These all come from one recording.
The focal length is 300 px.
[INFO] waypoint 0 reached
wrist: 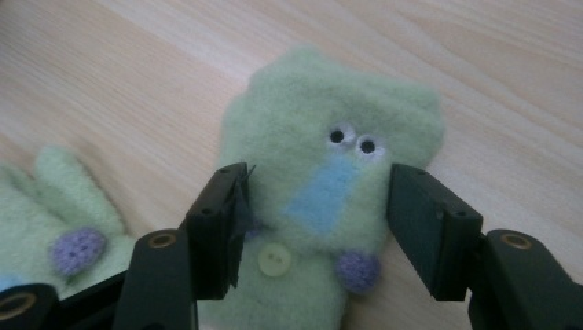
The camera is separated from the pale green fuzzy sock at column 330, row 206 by 9.3 cm.
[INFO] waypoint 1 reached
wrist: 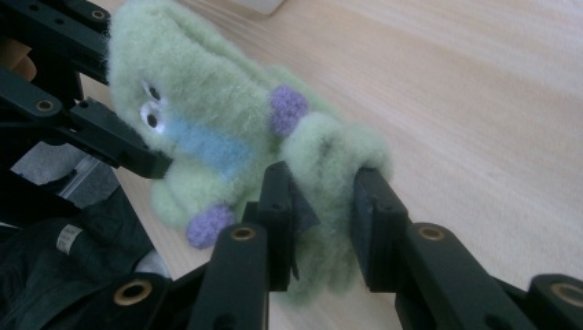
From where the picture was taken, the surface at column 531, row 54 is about 13.7 cm away.
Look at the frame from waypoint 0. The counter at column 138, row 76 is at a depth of 14.5 cm.
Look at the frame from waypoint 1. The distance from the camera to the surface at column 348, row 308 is 12.4 cm.
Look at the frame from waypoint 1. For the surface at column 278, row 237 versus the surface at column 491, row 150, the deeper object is the surface at column 491, row 150.
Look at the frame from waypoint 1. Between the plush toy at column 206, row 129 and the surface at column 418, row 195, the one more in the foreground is the plush toy at column 206, row 129.
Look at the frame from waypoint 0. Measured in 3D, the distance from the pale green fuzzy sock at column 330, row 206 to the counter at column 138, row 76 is 11.6 cm.
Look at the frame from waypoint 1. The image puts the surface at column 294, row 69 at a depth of 19.0 cm.
